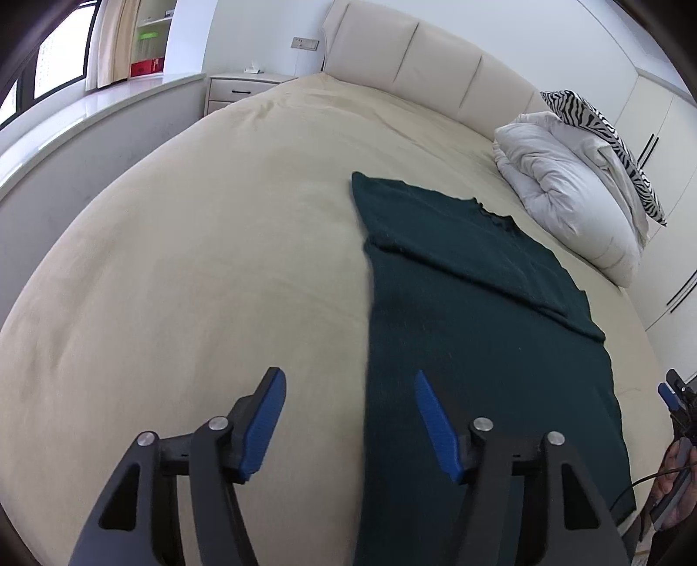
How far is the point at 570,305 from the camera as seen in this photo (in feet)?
1.06

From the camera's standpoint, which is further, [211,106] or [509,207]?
[211,106]

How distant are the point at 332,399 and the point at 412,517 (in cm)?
8.8

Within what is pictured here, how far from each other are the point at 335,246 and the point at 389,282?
5.8 cm

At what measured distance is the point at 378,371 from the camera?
171 mm

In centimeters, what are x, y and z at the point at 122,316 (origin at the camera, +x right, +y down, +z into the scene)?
(-15.2, 1.0, 13.3)

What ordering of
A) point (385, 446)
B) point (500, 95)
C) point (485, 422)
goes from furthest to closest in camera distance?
point (500, 95) > point (385, 446) > point (485, 422)

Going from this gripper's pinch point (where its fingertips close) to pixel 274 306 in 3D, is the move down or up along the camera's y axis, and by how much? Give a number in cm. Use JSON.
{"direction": "up", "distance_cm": 3.1}

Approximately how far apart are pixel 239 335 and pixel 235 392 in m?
0.04

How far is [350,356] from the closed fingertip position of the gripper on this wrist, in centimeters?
4.5

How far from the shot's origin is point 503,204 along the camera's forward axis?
529mm

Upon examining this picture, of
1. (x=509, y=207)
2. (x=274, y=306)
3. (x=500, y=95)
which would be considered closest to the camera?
(x=274, y=306)

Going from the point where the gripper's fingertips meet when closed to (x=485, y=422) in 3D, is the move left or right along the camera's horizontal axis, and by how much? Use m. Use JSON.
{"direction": "right", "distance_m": 0.045}

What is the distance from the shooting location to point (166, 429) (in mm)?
109

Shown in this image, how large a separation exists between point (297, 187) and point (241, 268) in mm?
138

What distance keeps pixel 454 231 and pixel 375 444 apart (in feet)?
0.84

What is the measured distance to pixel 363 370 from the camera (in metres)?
0.17

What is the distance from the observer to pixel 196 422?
119 millimetres

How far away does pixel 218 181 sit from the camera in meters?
0.25

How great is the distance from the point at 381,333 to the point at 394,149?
0.44 m

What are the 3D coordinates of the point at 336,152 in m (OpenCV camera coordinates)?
(-0.017, -0.234, 0.375)

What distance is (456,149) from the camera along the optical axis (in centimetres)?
78.5

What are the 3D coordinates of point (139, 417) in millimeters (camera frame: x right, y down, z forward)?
(-117, 65, 106)

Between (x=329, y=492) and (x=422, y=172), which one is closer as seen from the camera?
(x=329, y=492)

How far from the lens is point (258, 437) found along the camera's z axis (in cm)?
7.6

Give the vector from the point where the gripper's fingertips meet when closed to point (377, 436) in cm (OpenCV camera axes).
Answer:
(1.8, 4.5, 1.3)

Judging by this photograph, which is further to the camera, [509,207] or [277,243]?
[509,207]
